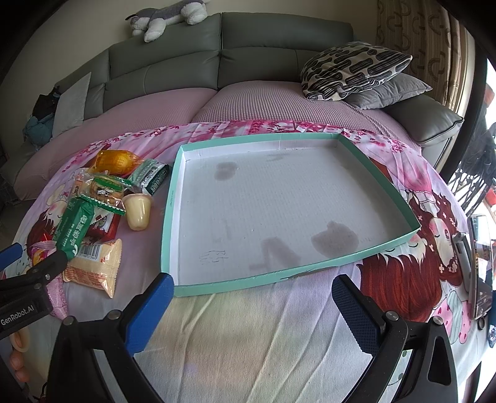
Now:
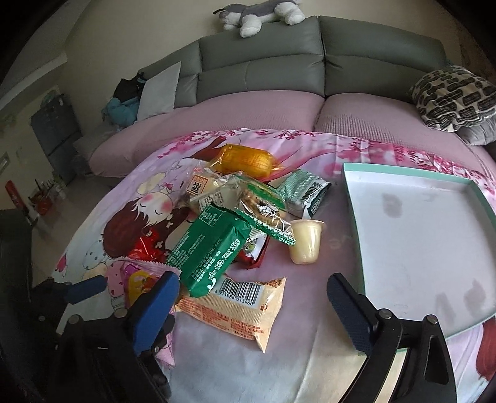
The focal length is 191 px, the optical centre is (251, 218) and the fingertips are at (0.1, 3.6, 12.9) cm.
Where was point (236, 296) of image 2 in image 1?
[87, 255]
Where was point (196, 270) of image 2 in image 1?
[62, 239]
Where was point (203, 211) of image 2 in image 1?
[69, 202]
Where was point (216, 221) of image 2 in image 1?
[74, 206]
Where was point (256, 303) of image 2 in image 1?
[98, 257]
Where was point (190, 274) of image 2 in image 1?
[60, 243]
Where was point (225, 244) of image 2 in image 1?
[76, 219]
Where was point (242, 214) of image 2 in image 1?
[87, 198]
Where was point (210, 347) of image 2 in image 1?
[85, 302]
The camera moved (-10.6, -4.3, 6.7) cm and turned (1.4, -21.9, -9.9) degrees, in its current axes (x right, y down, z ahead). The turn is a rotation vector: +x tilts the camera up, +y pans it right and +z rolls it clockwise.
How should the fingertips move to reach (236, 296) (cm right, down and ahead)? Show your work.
Match in image 1: (87, 255)
Lens distortion: large, but it has little effect on this depth
With the camera's turn undone = (87, 255) rotated by (-1.4, 21.9, 9.9) degrees = (182, 234)
Disparity in y = 234 - 296 = -62 px
Pixels from centre = 234 - 218 = 16 px
Depth = (focal length * move down - pixels from centre * move ahead) / disparity = (191 * (-4.3) - 16 * 6.7) / (-62) = (-821.3 - 107.2) / (-62) = -928.5 / (-62) = 15.0 cm
Right of the camera: about -1.2 cm
Down from the camera: about 6.5 cm
Offset = (right, down, depth) - fingertips = (-1.2, 6.5, 15.0) - (0.1, 3.6, 12.9) = (-1.3, 2.9, 2.1) cm
Between the fingers? no
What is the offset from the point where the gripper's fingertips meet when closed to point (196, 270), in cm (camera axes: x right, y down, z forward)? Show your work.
Match in image 1: (62, 239)
Lens distortion: too large to triangulate
Depth: about 13.6 cm
Right of the camera: about -4.1 cm
Down from the camera: about 3.9 cm
Offset = (right, down, depth) - fingertips = (-4.1, 3.9, 13.6) - (0.1, 3.6, 12.9) = (-4.2, 0.3, 0.7) cm
Between the fingers? maybe
